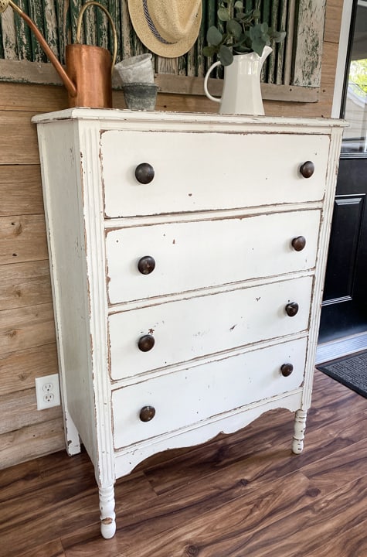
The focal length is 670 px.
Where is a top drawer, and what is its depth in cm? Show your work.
Location: (208, 170)
Endpoints: (102, 173), (326, 167)
Size in the image = √((326 - 102)² + (173 - 167)²) = 224 px
Real size ≈ 62.4 cm
Depth = focal length × real size / size in the image = 670 × 62.4 / 224 = 186.6 cm
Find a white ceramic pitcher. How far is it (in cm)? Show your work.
Location: (241, 84)
Endpoints: (229, 113), (264, 46)
Size in the image = √((264 - 229)² + (113 - 46)²) = 76 px
Real size ≈ 23.0 cm
Depth = focal length × real size / size in the image = 670 × 23.0 / 76 = 202.8 cm
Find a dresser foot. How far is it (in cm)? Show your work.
Location: (107, 512)
Endpoints: (107, 487), (108, 538)
Size in the image = √((108 - 107)² + (538 - 487)²) = 51 px
Real size ≈ 15.2 cm
Depth = focal length × real size / size in the image = 670 × 15.2 / 51 = 199.7 cm
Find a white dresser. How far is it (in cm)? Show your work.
Location: (181, 275)
Endpoints: (110, 535), (212, 117)
Size in the image = √((212 - 110)² + (535 - 117)²) = 430 px
Real size ≈ 125.3 cm
Depth = focal length × real size / size in the image = 670 × 125.3 / 430 = 195.2 cm
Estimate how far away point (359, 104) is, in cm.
301.4
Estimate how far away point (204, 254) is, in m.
1.923
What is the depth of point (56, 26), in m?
2.003
